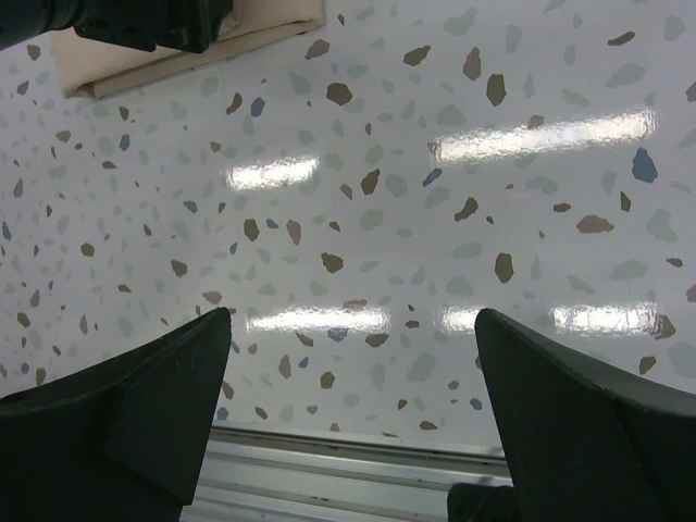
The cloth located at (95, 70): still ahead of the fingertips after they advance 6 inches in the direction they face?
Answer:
yes
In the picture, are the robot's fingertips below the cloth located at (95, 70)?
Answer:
yes
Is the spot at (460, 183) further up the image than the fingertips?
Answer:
yes
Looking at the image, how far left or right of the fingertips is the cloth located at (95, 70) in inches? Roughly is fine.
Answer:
left: 9 inches
